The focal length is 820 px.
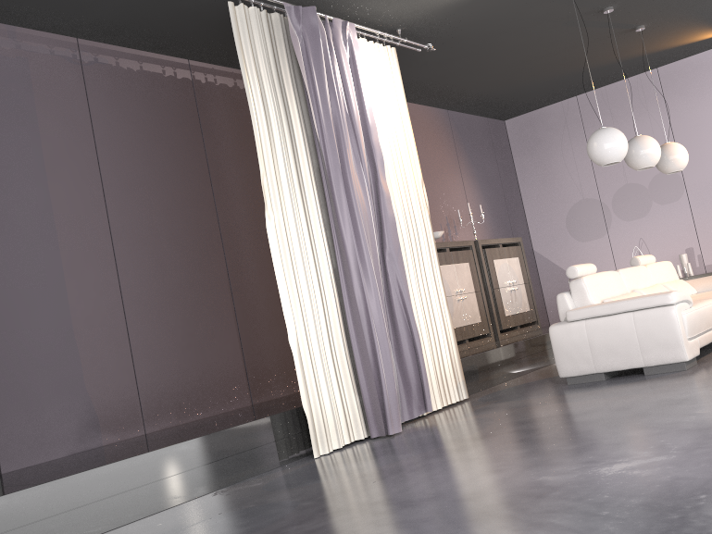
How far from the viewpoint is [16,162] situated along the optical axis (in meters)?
4.98

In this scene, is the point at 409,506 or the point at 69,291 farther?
the point at 69,291

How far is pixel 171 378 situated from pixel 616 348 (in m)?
3.08

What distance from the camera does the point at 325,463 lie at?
4602 millimetres

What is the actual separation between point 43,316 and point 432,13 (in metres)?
3.68

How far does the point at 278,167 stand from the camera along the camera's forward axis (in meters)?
5.10

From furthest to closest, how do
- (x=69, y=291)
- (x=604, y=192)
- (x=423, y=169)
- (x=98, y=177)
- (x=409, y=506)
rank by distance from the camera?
(x=604, y=192) > (x=423, y=169) > (x=98, y=177) > (x=69, y=291) > (x=409, y=506)

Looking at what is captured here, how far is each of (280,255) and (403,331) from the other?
1.14 m

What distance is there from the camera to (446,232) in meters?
8.95

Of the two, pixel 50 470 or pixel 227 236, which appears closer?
pixel 50 470

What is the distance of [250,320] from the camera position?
6290 mm

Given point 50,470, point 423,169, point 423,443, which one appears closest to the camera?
point 50,470

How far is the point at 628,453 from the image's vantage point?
10.8ft

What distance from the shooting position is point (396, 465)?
408cm

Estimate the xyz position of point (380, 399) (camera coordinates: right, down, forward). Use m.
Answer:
(0.16, 0.84, 5.19)

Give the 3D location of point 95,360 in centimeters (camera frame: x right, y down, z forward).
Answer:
(-163, 59, 514)

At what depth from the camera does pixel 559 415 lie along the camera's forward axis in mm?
4654

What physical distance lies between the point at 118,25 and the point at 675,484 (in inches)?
176

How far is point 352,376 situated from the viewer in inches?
207

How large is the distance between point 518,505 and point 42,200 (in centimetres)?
359

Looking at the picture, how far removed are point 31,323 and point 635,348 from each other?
3.94 meters

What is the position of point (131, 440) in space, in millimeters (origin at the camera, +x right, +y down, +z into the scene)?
(-1378, 1065, 5027)

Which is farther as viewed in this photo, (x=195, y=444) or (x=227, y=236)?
(x=227, y=236)
